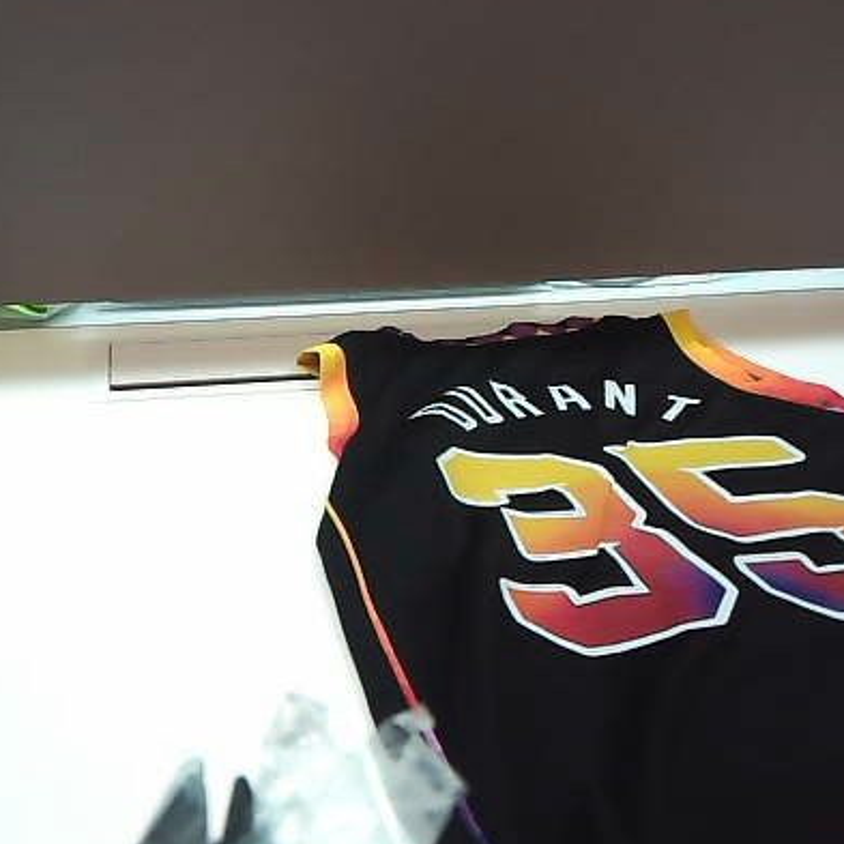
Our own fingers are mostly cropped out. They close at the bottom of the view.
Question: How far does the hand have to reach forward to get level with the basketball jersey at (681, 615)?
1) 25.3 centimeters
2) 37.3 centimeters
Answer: 1

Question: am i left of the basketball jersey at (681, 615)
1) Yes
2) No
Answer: 1

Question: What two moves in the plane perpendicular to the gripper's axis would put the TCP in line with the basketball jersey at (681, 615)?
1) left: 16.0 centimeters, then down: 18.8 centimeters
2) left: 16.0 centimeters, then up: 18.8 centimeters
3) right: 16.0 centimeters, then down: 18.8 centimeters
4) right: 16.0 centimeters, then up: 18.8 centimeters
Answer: 3

